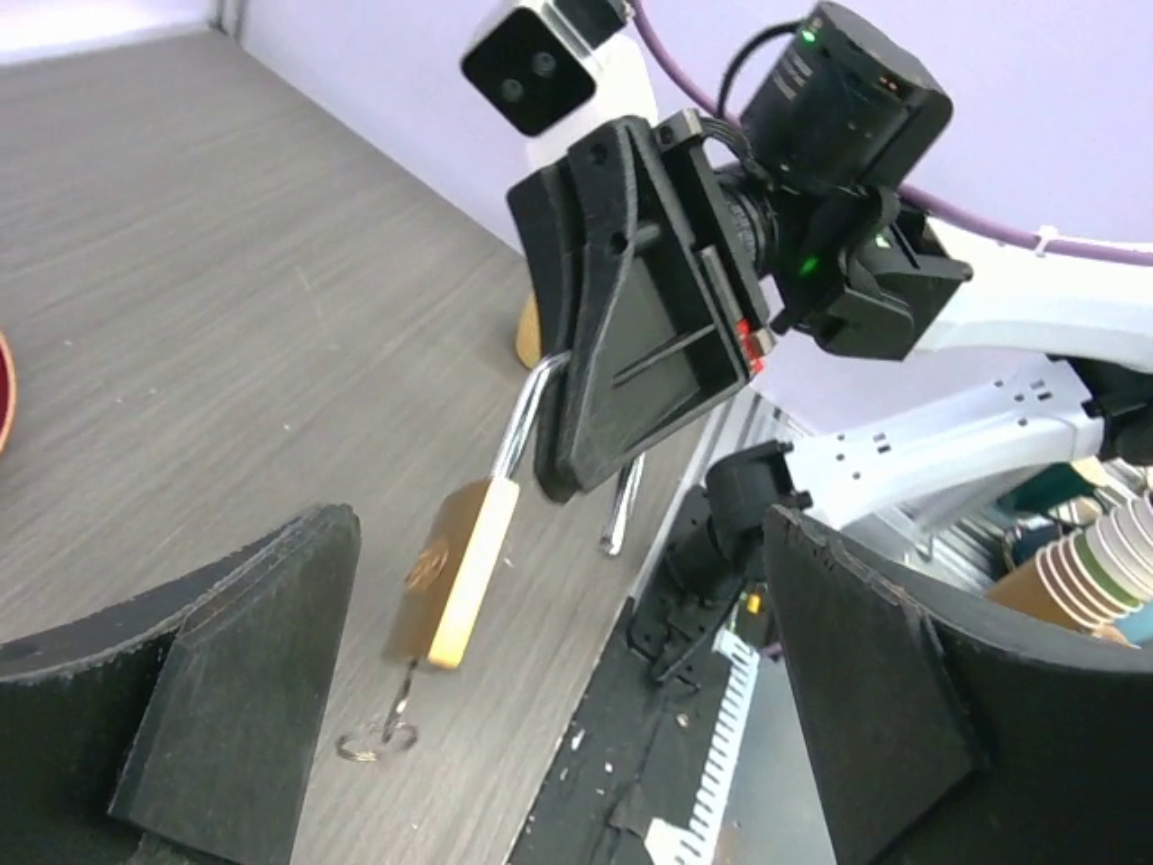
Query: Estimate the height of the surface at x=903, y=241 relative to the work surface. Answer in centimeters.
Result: 34.4
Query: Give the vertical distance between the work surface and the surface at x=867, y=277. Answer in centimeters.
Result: 33.2
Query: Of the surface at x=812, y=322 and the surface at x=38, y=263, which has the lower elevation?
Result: surface at x=38, y=263
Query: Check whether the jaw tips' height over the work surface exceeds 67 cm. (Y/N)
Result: N
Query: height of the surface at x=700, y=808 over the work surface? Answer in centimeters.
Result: 0.0
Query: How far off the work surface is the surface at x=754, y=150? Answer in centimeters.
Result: 35.2
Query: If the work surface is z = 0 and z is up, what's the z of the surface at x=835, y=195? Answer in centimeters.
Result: 35.6
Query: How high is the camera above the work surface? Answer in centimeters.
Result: 44.6
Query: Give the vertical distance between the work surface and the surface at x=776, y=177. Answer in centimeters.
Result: 35.0
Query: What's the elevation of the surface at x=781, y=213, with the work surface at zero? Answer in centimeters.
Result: 33.8
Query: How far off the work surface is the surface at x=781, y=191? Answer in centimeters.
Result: 34.6
